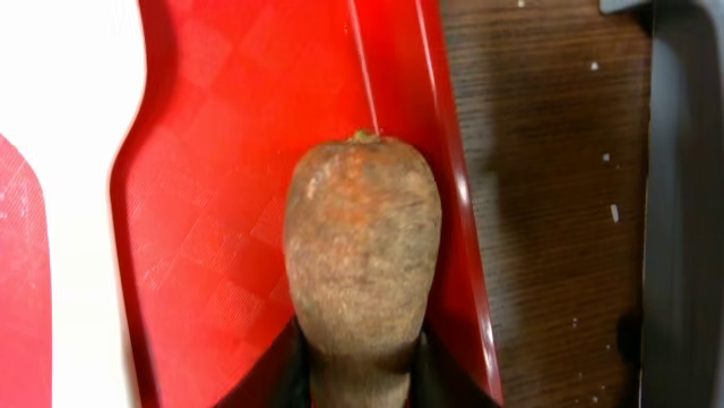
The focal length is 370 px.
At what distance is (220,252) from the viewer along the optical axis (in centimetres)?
9.1

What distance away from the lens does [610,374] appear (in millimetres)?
129

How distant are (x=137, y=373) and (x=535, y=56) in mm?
138

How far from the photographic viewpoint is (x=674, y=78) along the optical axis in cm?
11.0

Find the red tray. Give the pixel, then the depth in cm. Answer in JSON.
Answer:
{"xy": [226, 282], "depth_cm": 9.2}

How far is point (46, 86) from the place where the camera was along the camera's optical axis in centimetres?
7.3

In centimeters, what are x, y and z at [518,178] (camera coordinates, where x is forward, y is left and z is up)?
(11.1, -4.7, 0.8)

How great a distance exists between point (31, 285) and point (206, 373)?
0.04 m

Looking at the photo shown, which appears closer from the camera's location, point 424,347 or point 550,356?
point 424,347

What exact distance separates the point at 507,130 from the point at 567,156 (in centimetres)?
2.3

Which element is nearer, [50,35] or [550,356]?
[50,35]

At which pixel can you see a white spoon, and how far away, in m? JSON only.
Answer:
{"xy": [74, 204], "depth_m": 0.078}

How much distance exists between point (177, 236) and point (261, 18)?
0.06 meters

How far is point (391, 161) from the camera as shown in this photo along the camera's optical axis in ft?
0.23

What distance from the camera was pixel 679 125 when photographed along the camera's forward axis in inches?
4.36

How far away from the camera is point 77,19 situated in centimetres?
7.2

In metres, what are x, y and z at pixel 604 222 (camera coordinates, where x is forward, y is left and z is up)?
(0.120, -0.080, -0.006)

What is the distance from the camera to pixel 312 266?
2.80 inches

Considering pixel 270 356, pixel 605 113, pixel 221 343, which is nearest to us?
pixel 270 356
